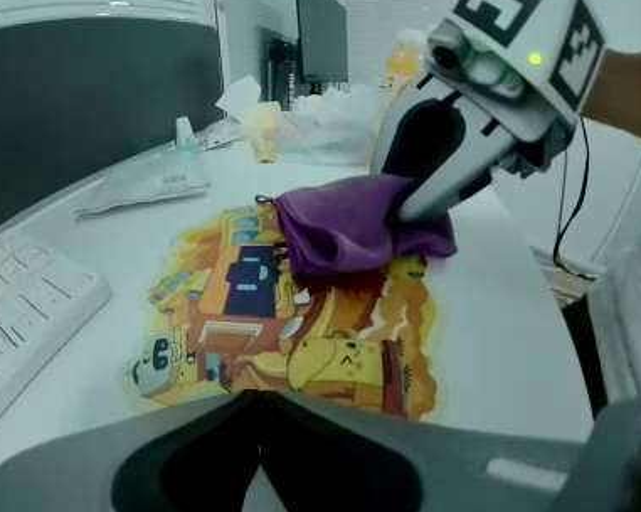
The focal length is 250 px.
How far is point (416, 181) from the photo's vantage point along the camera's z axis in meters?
0.184

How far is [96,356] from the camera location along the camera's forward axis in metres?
0.104

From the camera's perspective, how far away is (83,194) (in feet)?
0.870

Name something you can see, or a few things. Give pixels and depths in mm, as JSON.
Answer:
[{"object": "purple cloth", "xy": [350, 226], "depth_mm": 182}]

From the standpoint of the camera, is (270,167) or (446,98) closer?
(446,98)

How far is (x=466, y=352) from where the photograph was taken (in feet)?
0.492

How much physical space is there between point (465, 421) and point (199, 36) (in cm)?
72.8

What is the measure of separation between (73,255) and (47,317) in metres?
0.104

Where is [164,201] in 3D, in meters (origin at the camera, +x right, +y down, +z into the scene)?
(-0.178, -0.067, 0.255)

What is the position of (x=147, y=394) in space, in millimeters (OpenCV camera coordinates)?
(-84, 71, 97)

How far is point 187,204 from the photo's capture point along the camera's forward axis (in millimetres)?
252

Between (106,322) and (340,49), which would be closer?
(106,322)

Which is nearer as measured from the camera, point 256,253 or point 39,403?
point 39,403

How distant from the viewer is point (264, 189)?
0.297 metres

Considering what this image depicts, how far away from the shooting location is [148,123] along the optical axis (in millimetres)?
382

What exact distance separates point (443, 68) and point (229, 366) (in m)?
0.237

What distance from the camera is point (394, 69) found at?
0.363 m

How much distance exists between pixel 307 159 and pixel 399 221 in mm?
242
